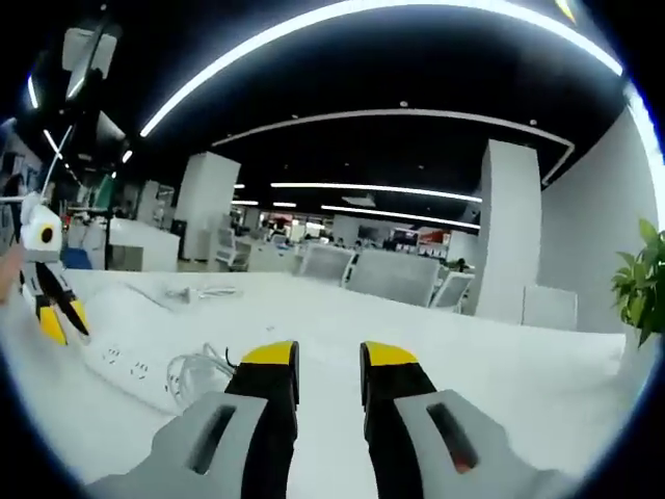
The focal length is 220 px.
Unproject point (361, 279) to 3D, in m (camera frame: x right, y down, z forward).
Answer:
(0.148, 0.155, 1.106)

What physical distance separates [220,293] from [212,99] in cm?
327.7

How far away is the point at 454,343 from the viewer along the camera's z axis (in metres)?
0.45

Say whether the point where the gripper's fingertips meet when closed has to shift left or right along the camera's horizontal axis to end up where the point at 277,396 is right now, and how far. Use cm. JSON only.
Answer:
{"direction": "left", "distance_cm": 3.1}

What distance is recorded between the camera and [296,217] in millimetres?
4261

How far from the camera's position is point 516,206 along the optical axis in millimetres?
1695

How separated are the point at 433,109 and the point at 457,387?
2700 millimetres

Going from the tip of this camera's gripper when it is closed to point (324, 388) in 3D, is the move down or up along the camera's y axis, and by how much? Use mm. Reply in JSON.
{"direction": "down", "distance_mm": 127}

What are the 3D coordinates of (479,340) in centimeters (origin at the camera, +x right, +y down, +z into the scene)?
(41.0, 25.5, 47.1)

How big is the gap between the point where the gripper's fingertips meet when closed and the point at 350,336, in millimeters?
345

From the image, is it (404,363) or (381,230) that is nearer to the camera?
(404,363)

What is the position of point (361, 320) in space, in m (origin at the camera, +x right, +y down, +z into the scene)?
(0.078, 0.194, 0.565)

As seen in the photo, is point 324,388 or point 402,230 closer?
point 324,388

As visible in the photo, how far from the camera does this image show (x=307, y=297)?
716 millimetres

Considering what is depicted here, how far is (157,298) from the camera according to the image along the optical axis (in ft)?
1.19

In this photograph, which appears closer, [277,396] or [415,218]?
[277,396]

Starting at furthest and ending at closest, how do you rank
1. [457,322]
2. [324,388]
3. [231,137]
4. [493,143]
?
[231,137]
[493,143]
[457,322]
[324,388]

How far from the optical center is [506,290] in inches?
67.73

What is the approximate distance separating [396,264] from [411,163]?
10.253ft

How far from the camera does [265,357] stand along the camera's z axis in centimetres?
8.9

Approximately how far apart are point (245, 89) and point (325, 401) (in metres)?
3.21

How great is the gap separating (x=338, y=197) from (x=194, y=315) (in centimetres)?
387.8

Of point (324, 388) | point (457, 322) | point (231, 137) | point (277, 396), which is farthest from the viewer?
point (231, 137)

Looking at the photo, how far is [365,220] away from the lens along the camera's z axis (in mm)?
4274

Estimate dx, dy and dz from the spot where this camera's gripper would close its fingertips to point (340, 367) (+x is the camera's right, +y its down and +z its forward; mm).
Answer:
(2, 130, 180)

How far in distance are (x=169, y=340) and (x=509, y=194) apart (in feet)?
8.90

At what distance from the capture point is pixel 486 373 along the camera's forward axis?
0.945ft
